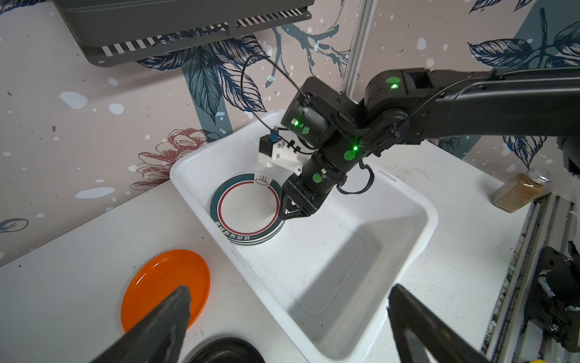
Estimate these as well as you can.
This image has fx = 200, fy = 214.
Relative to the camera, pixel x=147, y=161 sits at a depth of 20.6 inches.
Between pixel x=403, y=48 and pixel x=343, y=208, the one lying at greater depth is pixel x=403, y=48.
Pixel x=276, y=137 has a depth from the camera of 13.5 inches.
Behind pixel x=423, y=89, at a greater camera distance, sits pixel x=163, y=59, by 8.8 inches.
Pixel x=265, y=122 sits 20.3 inches from the camera.
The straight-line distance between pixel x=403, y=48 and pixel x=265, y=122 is 21.8 inches.
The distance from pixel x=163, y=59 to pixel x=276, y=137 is 12.3 inches.
